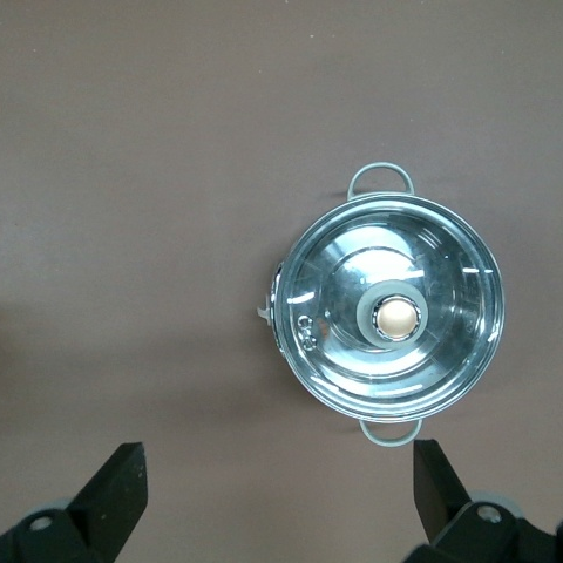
Prompt: left or right of the jaws: the pot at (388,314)
Response: Right

Prompt: If the gripper moves 43 centimetres in the direction it points, is it still short of the pot, or not? (Y/N)
Response: N

